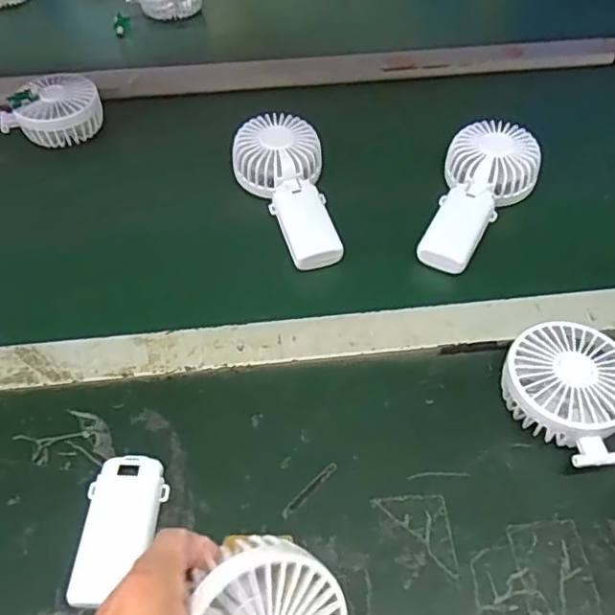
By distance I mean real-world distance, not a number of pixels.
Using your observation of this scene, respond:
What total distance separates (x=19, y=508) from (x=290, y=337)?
0.225m

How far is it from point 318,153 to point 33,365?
324mm

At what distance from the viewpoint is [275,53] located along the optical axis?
38.39 inches

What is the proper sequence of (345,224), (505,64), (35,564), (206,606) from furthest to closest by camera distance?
(505,64)
(345,224)
(35,564)
(206,606)

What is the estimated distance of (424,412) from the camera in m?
0.444

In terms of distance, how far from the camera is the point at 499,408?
1.449 ft

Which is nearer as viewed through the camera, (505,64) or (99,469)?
(99,469)

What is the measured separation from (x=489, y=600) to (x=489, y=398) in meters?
0.142

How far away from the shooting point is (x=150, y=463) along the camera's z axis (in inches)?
16.11

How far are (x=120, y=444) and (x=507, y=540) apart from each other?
10.73 inches

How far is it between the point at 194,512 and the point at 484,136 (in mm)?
424

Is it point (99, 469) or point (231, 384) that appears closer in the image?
point (99, 469)

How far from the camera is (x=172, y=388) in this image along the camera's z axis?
0.457 m

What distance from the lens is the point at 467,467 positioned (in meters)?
0.419

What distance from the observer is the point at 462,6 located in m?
0.943

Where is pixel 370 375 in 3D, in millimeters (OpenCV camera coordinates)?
(48, 53, 458)

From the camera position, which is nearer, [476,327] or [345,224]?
[476,327]

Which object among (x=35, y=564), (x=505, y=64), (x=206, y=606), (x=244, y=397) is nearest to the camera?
(x=206, y=606)

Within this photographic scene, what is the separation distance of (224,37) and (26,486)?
31.10 inches

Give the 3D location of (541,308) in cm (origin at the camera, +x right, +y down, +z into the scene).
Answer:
(19.2, 0.1, 48.7)

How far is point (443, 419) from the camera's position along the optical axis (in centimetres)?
44.2

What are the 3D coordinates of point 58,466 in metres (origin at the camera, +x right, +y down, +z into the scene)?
(-0.175, 0.112, 0.418)

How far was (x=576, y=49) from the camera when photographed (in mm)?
749
